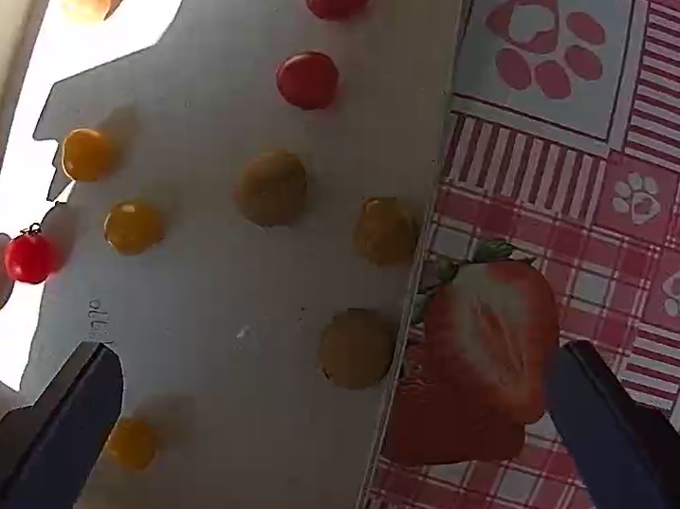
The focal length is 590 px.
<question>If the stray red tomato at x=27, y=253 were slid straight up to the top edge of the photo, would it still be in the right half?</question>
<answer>no</answer>
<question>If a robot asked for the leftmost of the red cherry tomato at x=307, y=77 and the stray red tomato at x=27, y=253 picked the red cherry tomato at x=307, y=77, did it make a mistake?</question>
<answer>yes</answer>
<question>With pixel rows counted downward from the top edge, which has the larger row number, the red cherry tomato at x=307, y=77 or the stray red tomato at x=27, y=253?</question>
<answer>the stray red tomato</answer>
